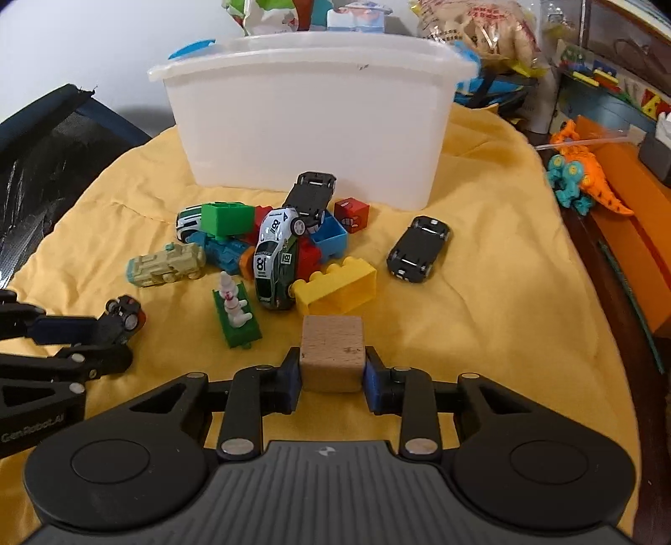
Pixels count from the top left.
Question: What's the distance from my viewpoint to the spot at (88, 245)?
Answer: I'd estimate 24.7 centimeters.

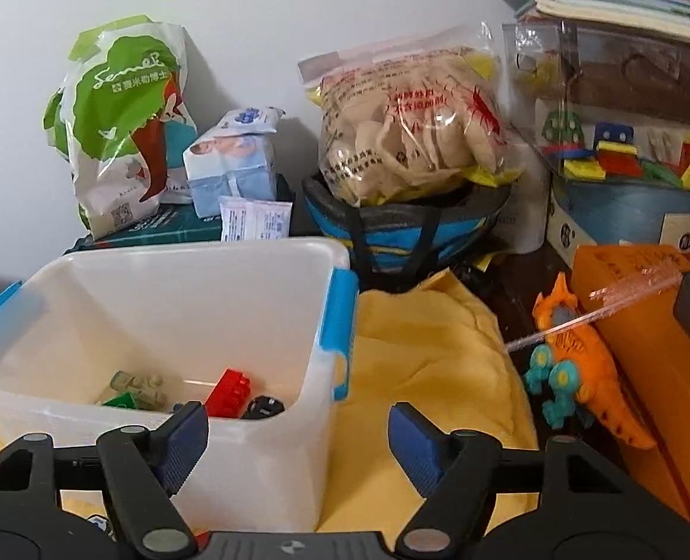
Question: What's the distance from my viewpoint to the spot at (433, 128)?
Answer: I'd estimate 45.9 centimeters.

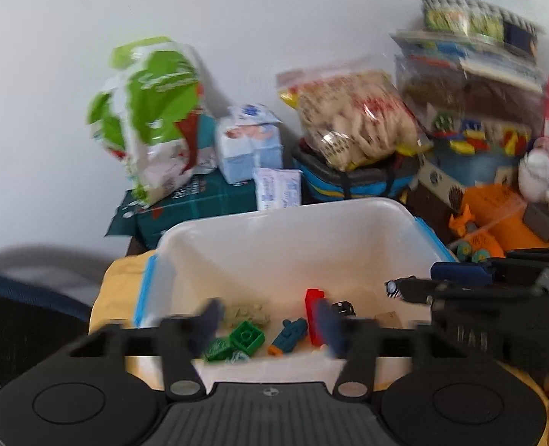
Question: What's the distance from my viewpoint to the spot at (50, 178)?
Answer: I'd estimate 53.9 centimeters.

